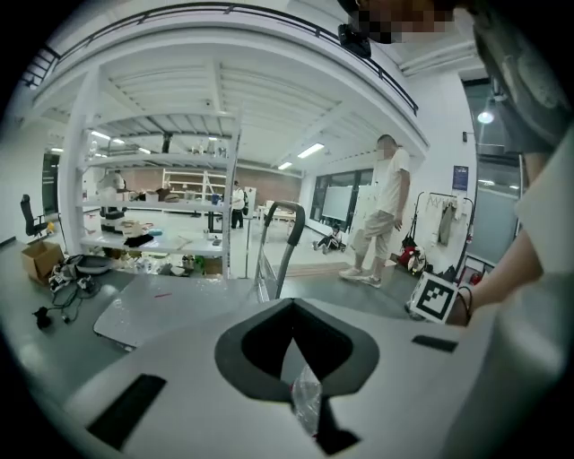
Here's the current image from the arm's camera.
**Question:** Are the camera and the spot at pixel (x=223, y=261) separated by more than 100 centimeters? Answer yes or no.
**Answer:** Yes.

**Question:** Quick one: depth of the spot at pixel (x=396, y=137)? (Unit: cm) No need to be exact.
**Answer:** 204 centimeters.

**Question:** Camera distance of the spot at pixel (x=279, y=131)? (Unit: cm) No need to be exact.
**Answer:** 290 centimeters.

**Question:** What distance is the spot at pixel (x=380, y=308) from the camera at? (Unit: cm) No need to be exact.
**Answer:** 111 centimeters.

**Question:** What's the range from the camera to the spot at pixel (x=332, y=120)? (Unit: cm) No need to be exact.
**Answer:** 194 centimeters.

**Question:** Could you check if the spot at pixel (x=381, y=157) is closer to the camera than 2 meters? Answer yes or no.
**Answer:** No.

